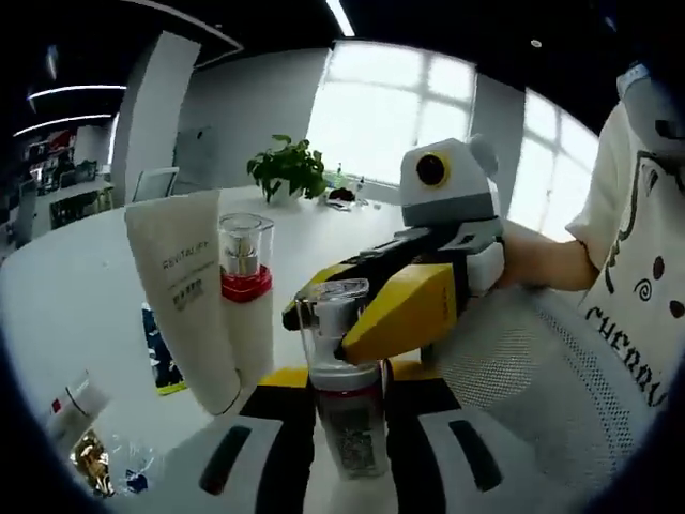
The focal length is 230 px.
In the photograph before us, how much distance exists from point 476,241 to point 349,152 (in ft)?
7.995

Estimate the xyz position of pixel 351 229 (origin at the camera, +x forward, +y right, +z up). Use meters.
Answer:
(0.824, 0.015, 0.096)

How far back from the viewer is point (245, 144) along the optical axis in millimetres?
2369

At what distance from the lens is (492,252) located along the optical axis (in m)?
0.095

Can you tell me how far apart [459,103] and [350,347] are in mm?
2737

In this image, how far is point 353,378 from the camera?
77mm

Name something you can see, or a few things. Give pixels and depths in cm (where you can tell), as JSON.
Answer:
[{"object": "red band", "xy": [354, 391]}, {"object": "white desk", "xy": [75, 288]}, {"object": "green potted plant", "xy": [288, 168], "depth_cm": 89.1}]

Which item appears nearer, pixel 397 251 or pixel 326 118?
pixel 397 251

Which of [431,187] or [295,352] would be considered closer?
[431,187]

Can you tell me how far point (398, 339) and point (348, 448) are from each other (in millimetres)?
69

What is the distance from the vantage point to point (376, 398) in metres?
0.082

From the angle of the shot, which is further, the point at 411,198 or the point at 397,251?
the point at 411,198

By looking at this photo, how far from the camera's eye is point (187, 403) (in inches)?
5.45

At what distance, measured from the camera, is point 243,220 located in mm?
139

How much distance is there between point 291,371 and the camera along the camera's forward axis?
0.097 meters

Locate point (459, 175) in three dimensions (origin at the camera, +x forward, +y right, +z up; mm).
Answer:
(135, 77, 56)

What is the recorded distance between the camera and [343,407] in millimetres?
78

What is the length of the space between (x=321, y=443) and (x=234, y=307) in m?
0.139
